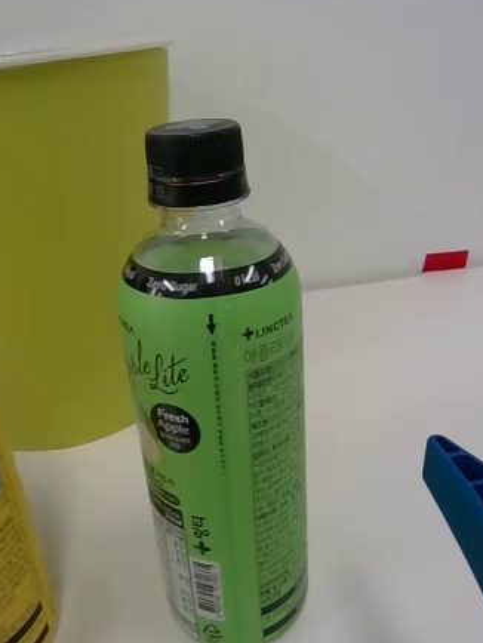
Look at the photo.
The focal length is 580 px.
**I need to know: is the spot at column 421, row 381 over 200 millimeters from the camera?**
Yes.

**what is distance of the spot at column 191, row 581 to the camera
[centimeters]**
22.7 centimeters.

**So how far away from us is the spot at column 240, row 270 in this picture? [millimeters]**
172 millimeters.

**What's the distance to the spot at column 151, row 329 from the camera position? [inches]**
6.9 inches.

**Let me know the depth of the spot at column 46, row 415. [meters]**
0.355 meters.

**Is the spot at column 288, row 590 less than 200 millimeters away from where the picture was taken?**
No.

